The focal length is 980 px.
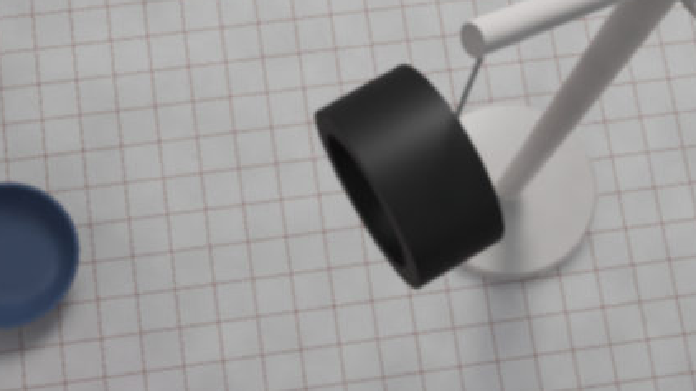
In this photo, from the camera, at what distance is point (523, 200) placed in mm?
759

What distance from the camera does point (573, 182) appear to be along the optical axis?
2.504 ft

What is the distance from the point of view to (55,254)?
0.751m

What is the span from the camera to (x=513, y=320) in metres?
0.750

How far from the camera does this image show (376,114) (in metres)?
0.448

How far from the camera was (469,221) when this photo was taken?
17.66 inches

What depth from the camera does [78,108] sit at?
78.4 cm

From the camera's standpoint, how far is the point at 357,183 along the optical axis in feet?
1.709

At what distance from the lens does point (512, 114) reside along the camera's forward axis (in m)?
0.775
